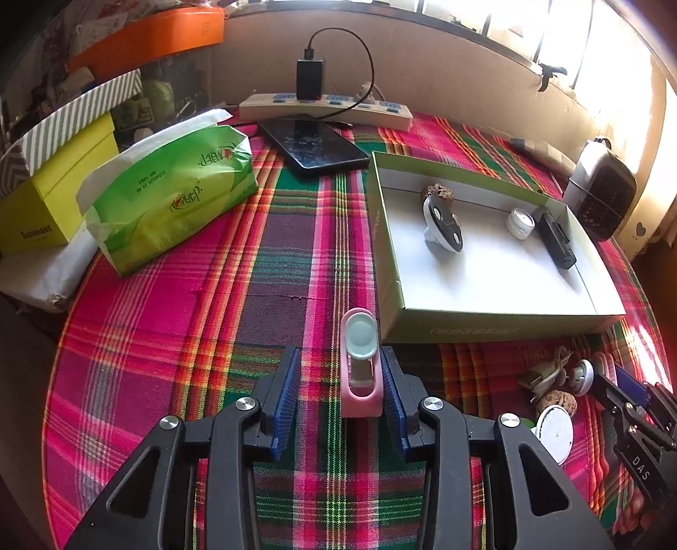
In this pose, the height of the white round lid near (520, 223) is 2.0 cm.
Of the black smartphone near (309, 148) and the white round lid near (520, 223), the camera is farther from the black smartphone.
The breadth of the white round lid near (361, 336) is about 1.4 cm.
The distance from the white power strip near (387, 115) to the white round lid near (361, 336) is 33.0 cm.
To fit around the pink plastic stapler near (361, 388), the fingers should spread 1.7 cm.
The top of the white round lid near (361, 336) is 2.6 cm above the tabletop.
